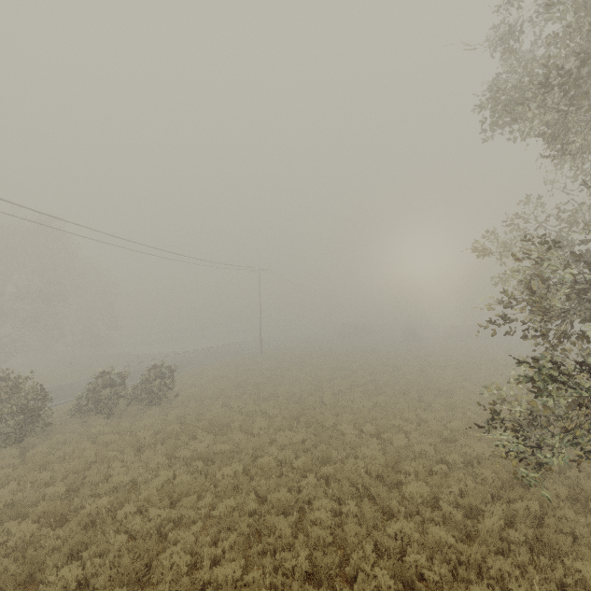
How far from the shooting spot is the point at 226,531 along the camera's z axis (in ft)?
25.2

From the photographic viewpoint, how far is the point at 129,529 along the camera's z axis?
25.8 feet

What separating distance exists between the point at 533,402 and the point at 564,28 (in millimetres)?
9954

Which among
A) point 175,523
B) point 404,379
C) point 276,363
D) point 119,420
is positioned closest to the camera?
point 175,523

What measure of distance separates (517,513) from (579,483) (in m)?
3.31

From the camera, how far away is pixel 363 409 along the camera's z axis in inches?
634

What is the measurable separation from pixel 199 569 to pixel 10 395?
1328 cm

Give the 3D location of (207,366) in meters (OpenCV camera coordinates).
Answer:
(-9.49, 7.75, 32.36)

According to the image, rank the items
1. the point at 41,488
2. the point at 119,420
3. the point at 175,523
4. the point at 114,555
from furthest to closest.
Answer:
the point at 119,420 > the point at 41,488 > the point at 175,523 > the point at 114,555

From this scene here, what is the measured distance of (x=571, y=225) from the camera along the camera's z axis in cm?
1024

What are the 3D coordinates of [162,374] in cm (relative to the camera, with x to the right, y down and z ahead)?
(-849, 513, 1915)

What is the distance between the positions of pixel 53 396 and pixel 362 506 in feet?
80.7

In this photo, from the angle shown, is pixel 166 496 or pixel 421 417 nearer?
pixel 166 496

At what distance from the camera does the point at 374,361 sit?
31652mm

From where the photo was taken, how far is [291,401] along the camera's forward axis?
60.7 feet

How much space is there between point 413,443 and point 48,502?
39.8ft

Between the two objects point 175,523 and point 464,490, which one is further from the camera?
point 464,490

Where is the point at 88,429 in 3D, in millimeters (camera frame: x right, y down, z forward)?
(-10114, 6549, 14601)

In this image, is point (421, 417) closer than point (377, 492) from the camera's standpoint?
No
